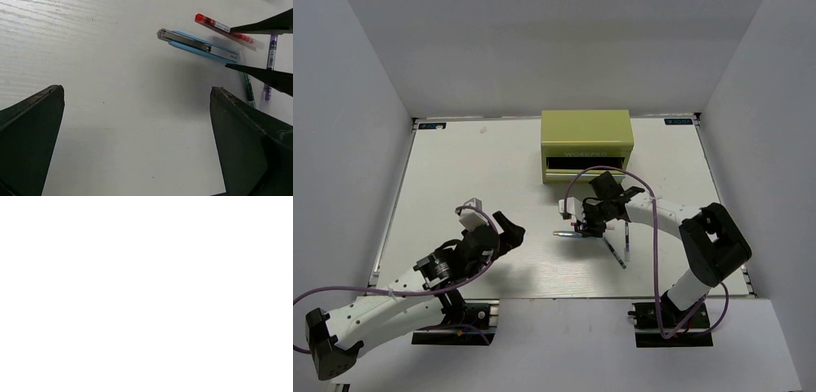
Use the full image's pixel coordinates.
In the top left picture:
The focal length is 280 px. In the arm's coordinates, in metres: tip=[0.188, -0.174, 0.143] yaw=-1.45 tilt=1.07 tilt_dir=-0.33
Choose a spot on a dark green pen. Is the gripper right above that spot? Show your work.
Dark green pen: at (248, 89)
Spot straight below the gripper: (50, 82)
Gap right in the image ≈ 0.293 m
Gap up in the image ≈ -0.018 m
Image right, in the arm's axes = (cos(yaw), sin(yaw)) = (cos(-1.45), sin(-1.45)) = (0.121, -0.993)
Image up, in the arm's axes = (-sin(yaw), cos(yaw)) = (0.993, 0.121)
Move = gap right × image right + gap up × image up = 0.293 × (0.121, -0.993) + (-0.018) × (0.993, 0.121) = (0.018, -0.293) m
New position = tip + move = (0.188, -0.174) + (0.018, -0.293) = (0.206, -0.467) m
Length of the move = √(0.018² + (-0.293)²) = 0.294 m
Lined up (within 0.02 m)? 0.294 ≥ 0.02, so no
